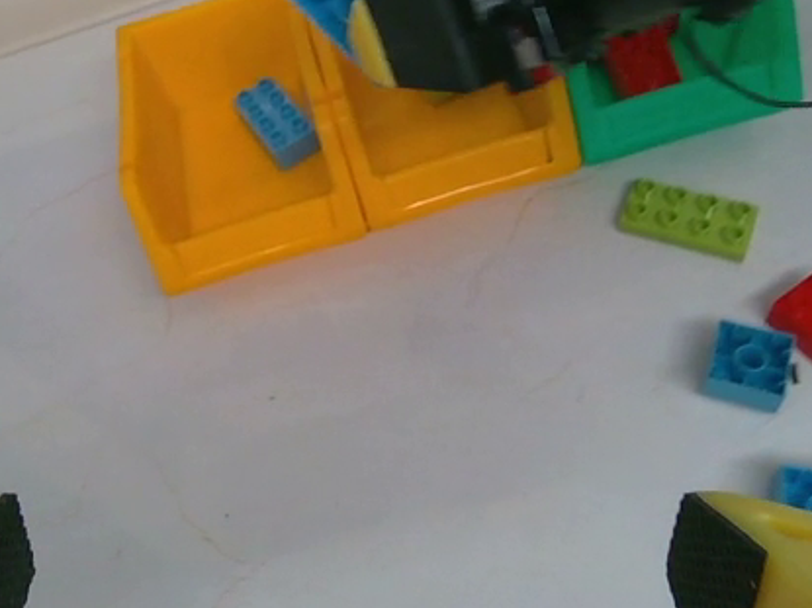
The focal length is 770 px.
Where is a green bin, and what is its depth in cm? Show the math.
Position in the image: (683, 116)
Edges: (578, 130), (797, 32)
Apparent size = sqrt((797 - 578)^2 + (130 - 32)^2) = 240 px
Physical size: about 12.3 cm
Depth = focal length * physical size / apparent size = 770 * 12.3 / 240 = 39.5 cm
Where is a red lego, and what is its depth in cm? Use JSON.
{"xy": [640, 59], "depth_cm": 44.5}
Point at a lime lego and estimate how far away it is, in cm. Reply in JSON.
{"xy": [689, 214], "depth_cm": 40.6}
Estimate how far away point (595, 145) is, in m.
0.408
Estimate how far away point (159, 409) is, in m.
0.425
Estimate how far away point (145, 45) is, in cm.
49.8
